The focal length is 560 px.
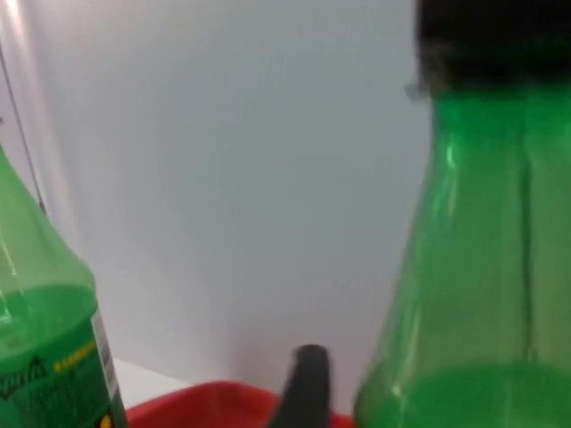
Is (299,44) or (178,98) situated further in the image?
(178,98)

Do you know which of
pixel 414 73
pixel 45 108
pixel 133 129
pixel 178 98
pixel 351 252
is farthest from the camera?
pixel 45 108

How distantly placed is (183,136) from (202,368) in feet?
0.553

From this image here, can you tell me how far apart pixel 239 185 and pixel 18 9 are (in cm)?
21.0

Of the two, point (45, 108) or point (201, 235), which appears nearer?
point (201, 235)

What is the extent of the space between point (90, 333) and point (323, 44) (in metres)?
0.160

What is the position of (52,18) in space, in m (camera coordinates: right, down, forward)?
(-0.150, -0.126, 0.372)

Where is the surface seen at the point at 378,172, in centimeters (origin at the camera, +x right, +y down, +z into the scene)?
(4.3, -1.9, 26.4)

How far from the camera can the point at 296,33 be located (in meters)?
0.267

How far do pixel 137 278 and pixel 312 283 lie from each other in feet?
0.519

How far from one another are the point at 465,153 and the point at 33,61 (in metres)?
0.309

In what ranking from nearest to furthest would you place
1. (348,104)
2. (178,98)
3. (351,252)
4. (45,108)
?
(348,104)
(351,252)
(178,98)
(45,108)

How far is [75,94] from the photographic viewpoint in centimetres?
38.3

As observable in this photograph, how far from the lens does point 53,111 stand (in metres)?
0.404

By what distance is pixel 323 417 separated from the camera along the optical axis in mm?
84

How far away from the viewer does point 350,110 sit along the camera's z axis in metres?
0.262

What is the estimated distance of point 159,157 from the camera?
1.159ft

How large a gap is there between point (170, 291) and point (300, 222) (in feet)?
0.446

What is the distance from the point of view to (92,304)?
0.200 meters

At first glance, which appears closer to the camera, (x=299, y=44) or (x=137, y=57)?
(x=299, y=44)

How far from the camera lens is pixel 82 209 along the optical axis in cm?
42.5

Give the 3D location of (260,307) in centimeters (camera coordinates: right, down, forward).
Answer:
(-1.5, 5.7, 34.4)

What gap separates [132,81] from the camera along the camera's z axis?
345mm
